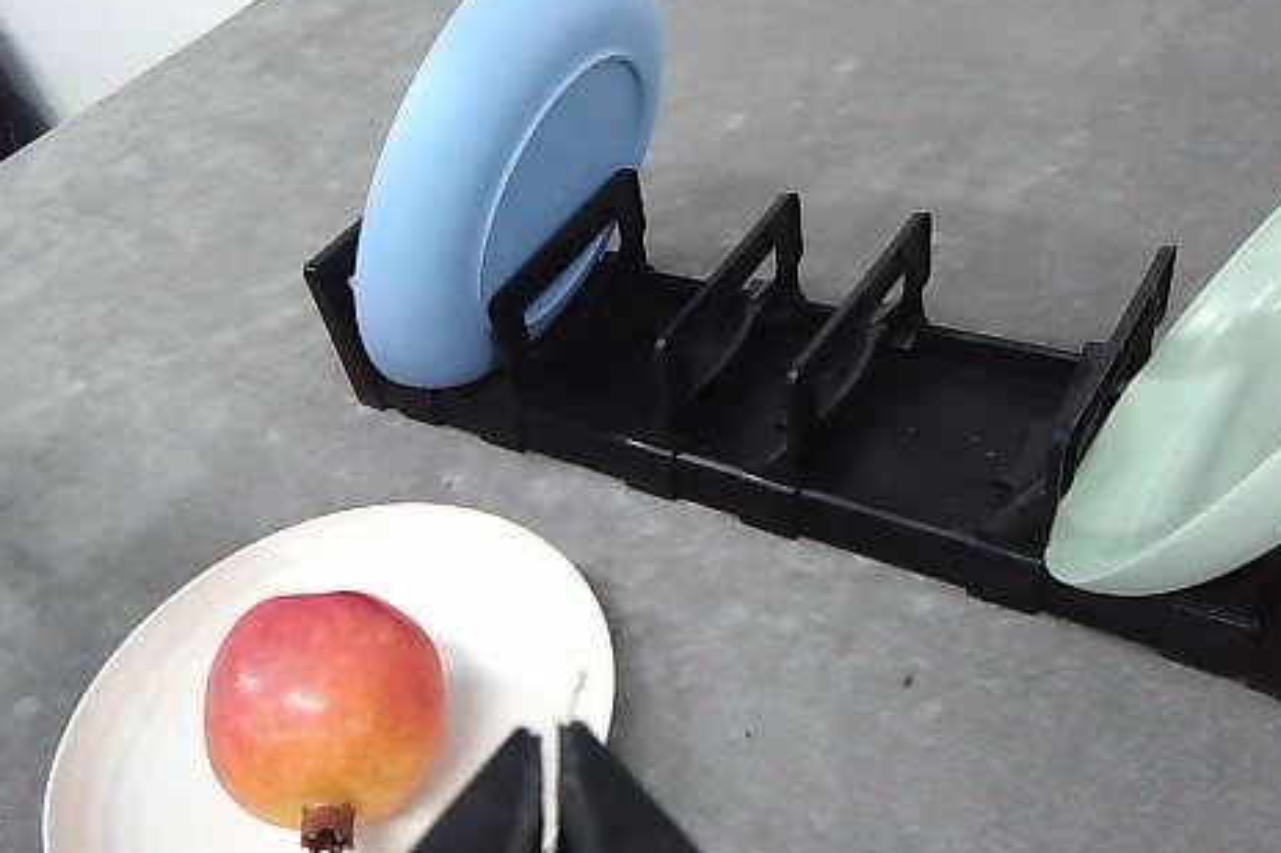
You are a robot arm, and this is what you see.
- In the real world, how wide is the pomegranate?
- 7.9 cm
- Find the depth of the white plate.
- 42.6 cm
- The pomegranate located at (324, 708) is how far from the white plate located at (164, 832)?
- 9.5 cm
